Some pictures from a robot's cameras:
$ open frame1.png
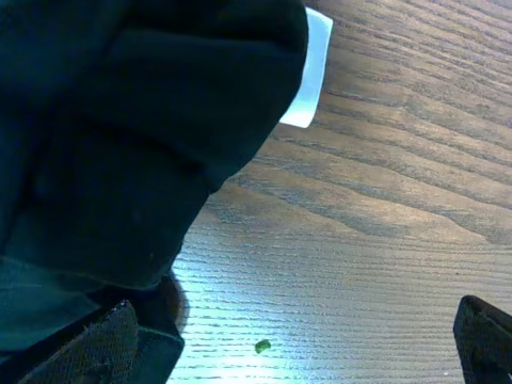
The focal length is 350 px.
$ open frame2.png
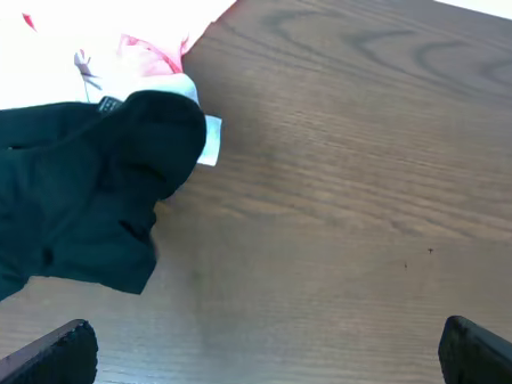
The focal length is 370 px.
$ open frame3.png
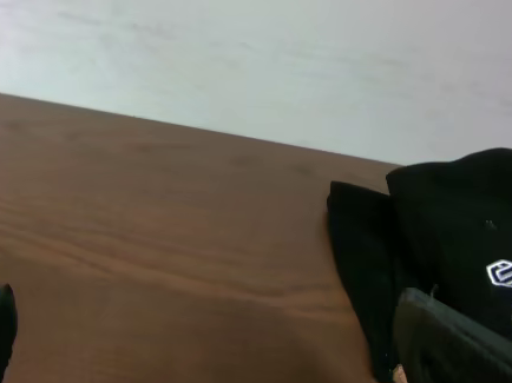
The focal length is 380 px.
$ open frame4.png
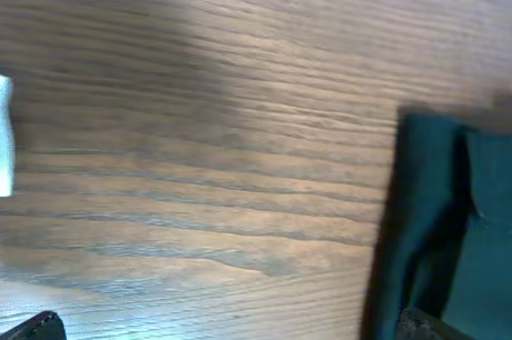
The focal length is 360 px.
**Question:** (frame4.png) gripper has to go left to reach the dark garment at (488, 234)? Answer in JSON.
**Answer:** {"estimate": false}

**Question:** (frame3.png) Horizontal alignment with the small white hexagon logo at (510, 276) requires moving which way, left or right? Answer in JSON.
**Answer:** {"estimate": "right"}

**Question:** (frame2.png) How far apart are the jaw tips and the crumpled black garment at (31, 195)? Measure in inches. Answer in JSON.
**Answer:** {"estimate_in": 10.8}

